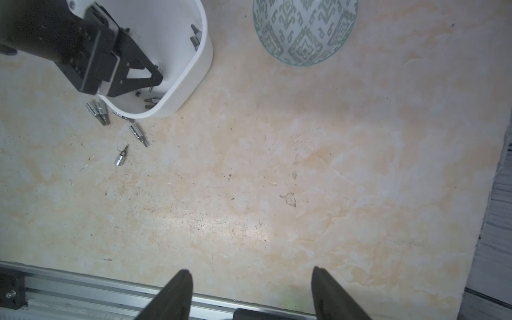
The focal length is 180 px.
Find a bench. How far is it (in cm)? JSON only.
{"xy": [277, 166], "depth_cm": 28.2}
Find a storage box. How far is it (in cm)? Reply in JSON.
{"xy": [198, 65], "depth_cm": 22.6}
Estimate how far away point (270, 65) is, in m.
0.27
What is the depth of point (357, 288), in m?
0.29
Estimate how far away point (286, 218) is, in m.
0.29
